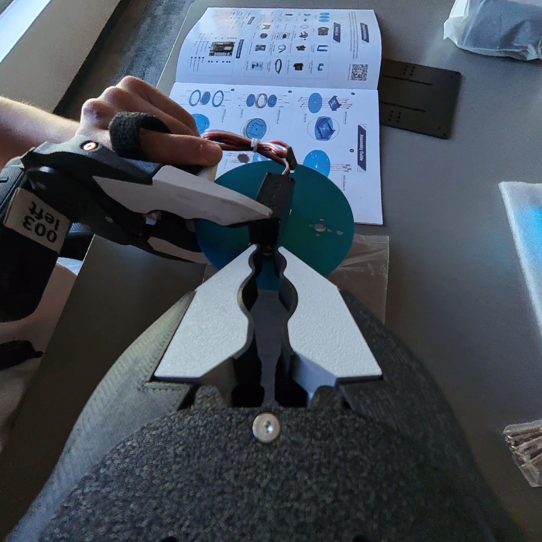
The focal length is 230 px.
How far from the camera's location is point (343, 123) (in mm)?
290

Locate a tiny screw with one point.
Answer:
(267, 249)

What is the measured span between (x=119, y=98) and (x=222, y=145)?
77 millimetres

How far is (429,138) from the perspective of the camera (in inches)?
11.04

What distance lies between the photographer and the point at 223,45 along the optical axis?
0.33 metres

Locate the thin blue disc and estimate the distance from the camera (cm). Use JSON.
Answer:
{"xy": [319, 205], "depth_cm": 17.8}

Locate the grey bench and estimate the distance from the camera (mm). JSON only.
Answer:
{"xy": [440, 264], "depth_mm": 224}

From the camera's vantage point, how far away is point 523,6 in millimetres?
284

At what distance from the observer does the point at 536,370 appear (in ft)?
0.62

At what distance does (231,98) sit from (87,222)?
25.9 cm

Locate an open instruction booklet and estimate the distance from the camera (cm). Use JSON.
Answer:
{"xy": [293, 58], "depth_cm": 31.7}

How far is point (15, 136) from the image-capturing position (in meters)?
0.22

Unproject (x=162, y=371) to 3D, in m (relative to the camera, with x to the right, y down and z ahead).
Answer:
(-0.031, 0.029, 0.065)

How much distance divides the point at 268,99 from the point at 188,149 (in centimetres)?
24.4

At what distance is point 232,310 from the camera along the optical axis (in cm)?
8.6

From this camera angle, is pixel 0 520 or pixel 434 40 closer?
pixel 0 520

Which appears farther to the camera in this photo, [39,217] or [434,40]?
[434,40]

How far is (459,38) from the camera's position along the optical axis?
324mm

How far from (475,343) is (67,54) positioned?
93.12 inches

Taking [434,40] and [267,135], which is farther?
[434,40]

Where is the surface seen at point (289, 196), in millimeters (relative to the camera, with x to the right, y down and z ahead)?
(11, -46, 141)
